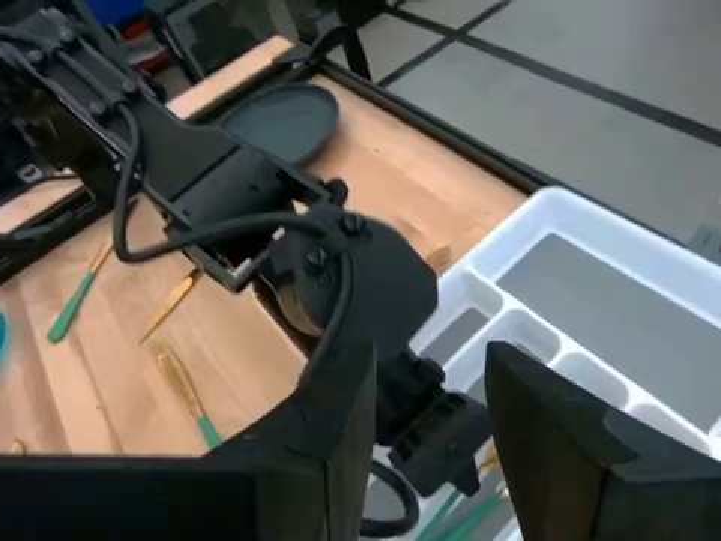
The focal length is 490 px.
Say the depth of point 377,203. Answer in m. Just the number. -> 0.59
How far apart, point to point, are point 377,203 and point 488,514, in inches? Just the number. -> 14
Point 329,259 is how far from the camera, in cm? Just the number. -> 22
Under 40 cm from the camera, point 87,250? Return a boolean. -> False
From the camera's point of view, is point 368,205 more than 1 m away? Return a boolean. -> False
